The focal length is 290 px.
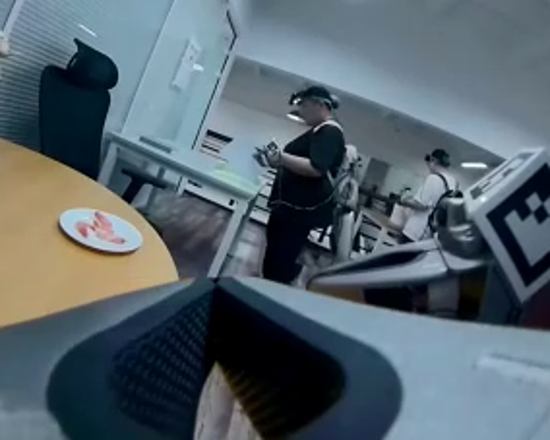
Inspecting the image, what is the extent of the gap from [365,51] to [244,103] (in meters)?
1.953

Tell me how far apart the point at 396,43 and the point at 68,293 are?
169.80 inches

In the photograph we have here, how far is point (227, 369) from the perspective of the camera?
0.115 m

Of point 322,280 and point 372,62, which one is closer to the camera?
point 322,280

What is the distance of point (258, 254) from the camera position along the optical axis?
3.069 m

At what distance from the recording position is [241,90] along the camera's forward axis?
4.292m

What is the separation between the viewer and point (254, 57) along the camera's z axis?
3417 millimetres

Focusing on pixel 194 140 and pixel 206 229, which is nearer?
pixel 206 229

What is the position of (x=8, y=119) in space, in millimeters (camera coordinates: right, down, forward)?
(-1054, -337, 810)

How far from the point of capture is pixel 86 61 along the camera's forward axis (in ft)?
2.929

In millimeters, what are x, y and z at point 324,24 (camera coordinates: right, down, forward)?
(782, -2515, 3349)

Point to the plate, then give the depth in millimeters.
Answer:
(101,231), 477 millimeters

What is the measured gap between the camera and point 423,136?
15.013 ft

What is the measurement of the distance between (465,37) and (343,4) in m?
1.801

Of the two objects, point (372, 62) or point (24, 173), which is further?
point (372, 62)

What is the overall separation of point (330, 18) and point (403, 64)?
3.797 feet

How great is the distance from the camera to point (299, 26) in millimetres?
3349

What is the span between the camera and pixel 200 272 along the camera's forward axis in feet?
7.055
